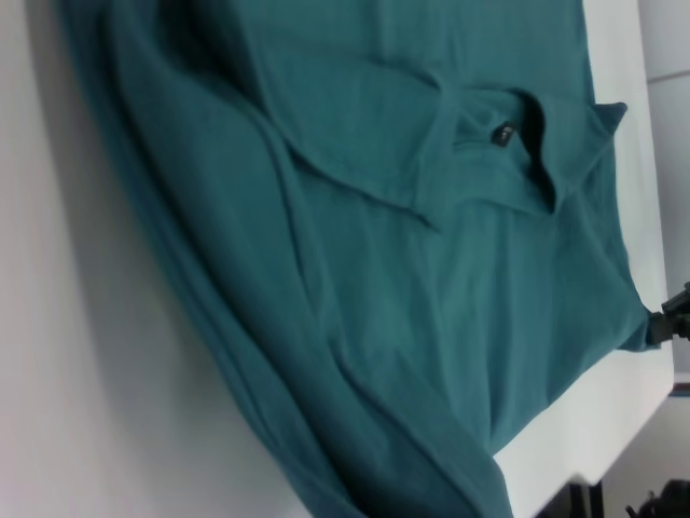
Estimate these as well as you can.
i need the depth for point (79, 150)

17.3 centimeters

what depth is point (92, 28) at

17.2 centimeters

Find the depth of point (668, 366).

78.2 centimeters

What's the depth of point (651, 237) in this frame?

78.0 centimeters

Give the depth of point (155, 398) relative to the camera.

18.6 centimeters

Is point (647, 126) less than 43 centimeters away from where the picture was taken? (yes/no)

No

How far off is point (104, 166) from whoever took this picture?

17.9 centimeters

